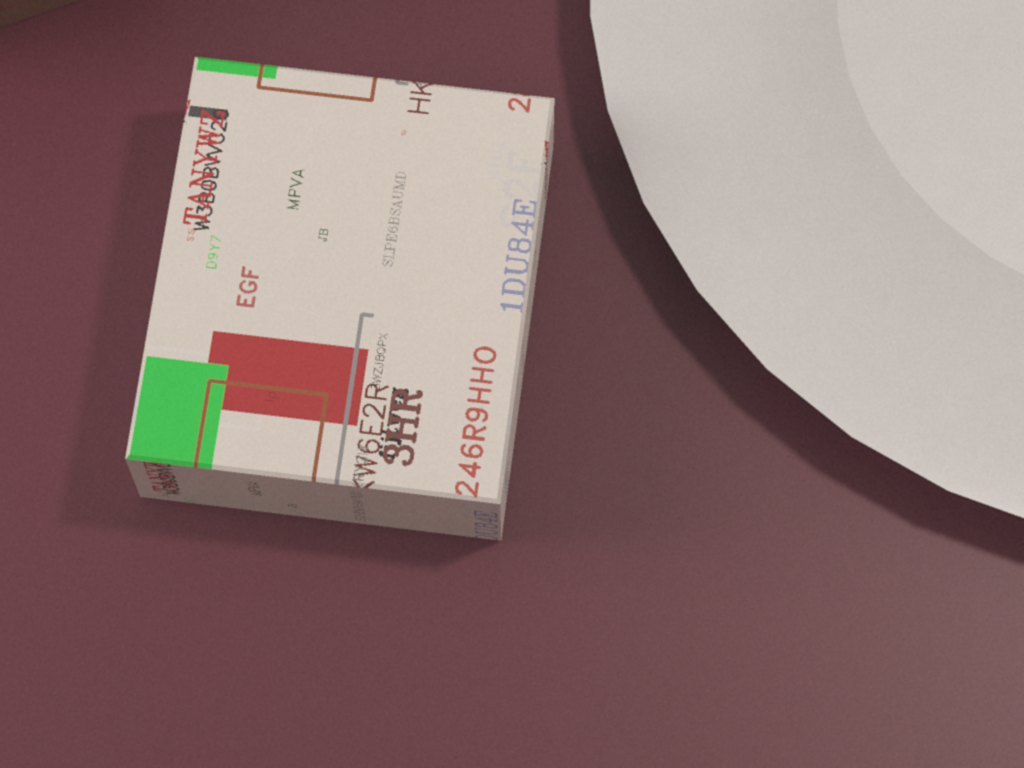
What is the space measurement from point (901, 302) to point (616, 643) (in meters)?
0.093

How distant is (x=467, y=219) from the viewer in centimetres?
64.5

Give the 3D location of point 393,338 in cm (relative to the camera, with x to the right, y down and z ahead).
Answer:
(-2.4, -0.9, 63.6)

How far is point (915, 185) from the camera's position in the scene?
673mm

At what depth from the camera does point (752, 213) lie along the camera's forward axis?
26.05 inches

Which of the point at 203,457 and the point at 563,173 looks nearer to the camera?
the point at 203,457

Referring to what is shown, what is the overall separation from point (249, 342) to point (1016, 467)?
0.159m

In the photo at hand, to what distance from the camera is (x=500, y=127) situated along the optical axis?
25.64 inches

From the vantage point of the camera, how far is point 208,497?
648 mm

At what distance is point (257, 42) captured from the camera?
68.8cm

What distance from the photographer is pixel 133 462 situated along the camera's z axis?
0.631m

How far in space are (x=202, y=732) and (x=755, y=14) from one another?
0.195m

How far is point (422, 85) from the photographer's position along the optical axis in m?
0.654

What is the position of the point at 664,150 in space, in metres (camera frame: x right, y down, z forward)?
(0.032, -0.049, 0.664)

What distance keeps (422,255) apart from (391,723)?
9.6 centimetres

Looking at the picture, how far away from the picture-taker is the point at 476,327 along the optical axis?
637 mm

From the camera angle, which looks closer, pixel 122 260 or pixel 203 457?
pixel 203 457

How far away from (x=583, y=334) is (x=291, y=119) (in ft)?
0.252

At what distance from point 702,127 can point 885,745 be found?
5.36 inches

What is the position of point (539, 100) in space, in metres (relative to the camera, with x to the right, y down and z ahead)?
(0.006, -0.059, 0.653)
